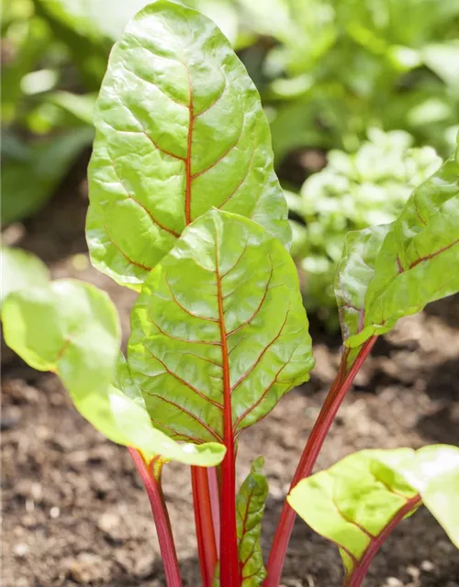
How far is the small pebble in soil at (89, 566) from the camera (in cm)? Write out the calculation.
Edges: (69, 570), (108, 570)
True span ≈ 2.7 cm
Apparent span = 108 - 69 = 39 px
Focal length ≈ 1690 px
Distance from the camera = focal length × true span / apparent span = 1690 × 2.7 / 39 = 117.0 cm
